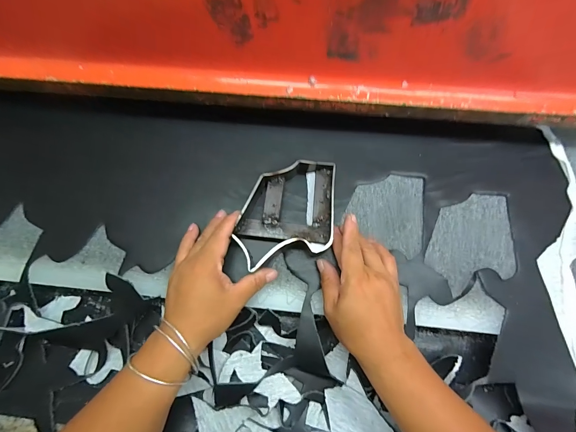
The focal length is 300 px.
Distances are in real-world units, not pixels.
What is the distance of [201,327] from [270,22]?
0.305 metres

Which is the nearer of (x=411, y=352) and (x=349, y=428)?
(x=411, y=352)

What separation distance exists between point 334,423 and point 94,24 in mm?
504

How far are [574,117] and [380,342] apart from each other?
34.2cm

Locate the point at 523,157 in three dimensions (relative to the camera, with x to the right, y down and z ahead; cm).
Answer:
(31.6, -7.9, 40.1)

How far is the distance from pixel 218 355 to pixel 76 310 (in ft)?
0.635

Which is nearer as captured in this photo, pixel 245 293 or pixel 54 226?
pixel 245 293

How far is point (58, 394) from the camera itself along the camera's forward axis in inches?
13.27

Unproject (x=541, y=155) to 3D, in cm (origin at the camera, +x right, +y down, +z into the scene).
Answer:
(34.1, -8.1, 40.2)

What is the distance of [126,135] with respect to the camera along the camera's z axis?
41.6 cm

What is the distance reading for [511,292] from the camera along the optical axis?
35.3 centimetres

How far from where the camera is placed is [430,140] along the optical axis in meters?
0.411

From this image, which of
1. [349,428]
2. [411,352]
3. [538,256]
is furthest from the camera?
[538,256]

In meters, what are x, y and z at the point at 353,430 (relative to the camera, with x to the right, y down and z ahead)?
(0.070, 0.230, 0.320)

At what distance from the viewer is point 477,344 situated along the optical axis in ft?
1.198

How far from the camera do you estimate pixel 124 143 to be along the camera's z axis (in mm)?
415

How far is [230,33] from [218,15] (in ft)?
0.070

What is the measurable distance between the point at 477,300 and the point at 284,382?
0.242 meters

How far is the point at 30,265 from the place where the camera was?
0.358 m

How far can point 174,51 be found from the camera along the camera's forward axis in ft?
1.081

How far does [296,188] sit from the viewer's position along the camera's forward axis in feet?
1.278

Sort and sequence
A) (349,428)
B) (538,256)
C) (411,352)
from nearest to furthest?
(411,352) → (349,428) → (538,256)
